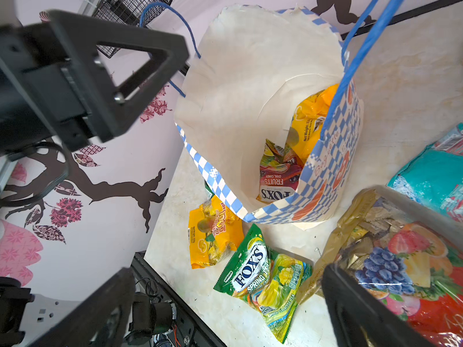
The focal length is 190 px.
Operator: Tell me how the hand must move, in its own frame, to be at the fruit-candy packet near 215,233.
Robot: 33 millimetres left, 240 millimetres down, 274 millimetres forward.
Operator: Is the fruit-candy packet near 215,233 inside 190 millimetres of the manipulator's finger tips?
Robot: Nope.
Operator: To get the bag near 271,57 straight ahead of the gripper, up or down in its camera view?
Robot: Up.
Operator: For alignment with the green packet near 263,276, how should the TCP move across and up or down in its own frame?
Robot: 66 millimetres right, 261 millimetres down.
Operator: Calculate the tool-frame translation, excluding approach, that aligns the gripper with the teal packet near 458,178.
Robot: 293 millimetres right, 36 millimetres down.
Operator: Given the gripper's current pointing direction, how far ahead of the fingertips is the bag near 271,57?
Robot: 382 millimetres.
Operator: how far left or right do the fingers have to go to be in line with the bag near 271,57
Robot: 82 millimetres right.
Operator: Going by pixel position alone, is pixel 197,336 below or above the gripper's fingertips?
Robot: Below.
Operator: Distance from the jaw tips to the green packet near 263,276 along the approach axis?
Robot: 188 millimetres.
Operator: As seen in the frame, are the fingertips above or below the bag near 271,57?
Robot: Below.
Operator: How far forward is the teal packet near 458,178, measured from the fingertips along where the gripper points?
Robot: 156 millimetres.
